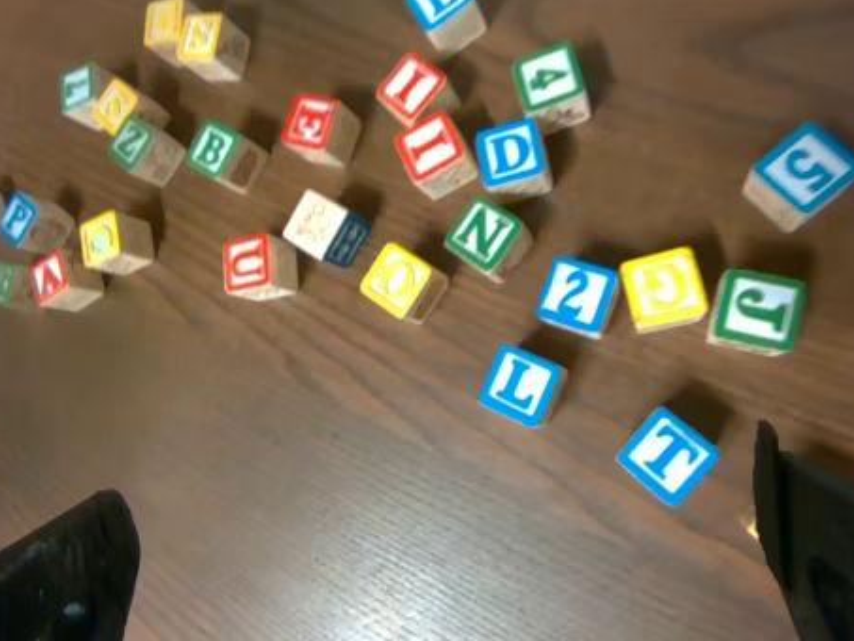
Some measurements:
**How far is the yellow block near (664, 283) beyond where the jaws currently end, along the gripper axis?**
0.173 m

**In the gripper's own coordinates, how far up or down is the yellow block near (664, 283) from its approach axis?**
0.033 m down

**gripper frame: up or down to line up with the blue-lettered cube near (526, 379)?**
down

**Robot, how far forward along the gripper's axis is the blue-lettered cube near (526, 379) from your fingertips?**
0.167 m

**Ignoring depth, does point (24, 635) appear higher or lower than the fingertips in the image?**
lower

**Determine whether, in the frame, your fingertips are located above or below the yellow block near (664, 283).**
below

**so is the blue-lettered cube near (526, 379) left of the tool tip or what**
no

